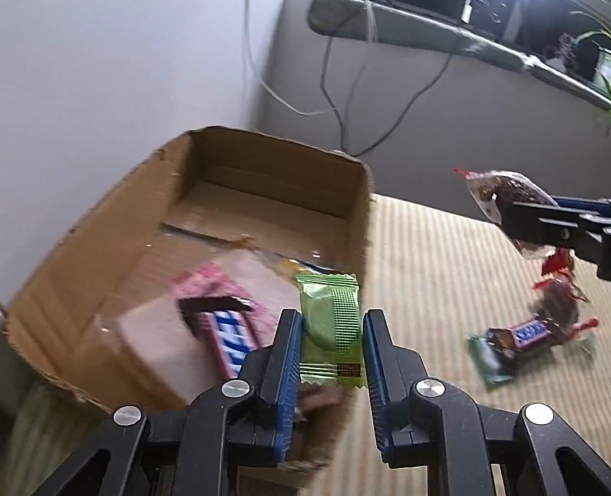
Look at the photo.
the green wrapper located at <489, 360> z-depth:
23.7 cm.
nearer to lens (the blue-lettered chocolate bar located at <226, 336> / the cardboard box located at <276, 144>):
The blue-lettered chocolate bar.
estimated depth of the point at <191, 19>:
27.2 cm.
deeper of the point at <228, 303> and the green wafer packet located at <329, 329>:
The point at <228, 303>.
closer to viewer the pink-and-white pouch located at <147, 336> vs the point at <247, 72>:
The pink-and-white pouch located at <147, 336>.
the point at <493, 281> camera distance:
31.2 cm.
